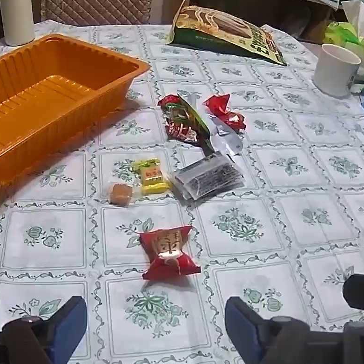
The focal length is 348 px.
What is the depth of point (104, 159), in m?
0.414
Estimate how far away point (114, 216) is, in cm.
36.0
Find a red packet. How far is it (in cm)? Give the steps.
Position in the image: (169, 251)
Endpoints: (162, 229), (172, 278)
Span in the image = √((172 - 162)² + (278 - 229)²) = 50 px
True span ≈ 4.6 cm
Distance from the camera = focal length · true span / span in the image = 348 · 4.6 / 50 = 32.0 cm
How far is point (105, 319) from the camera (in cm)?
28.5
